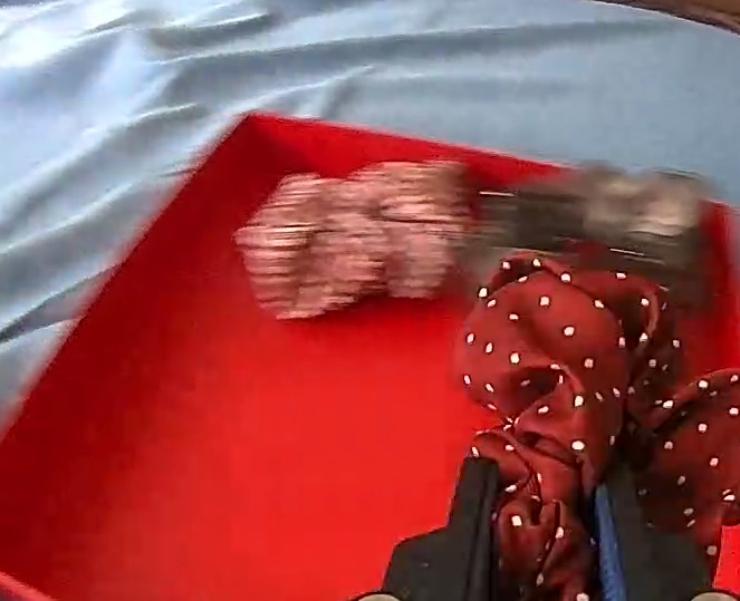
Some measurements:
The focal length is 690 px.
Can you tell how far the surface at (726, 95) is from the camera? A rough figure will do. About 42 cm
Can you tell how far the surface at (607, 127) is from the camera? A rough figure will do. About 38 cm
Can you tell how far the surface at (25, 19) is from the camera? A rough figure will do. About 50 cm
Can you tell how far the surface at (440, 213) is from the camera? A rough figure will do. About 27 cm
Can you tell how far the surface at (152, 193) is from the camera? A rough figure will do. About 33 cm
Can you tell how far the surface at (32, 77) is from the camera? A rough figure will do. About 41 cm
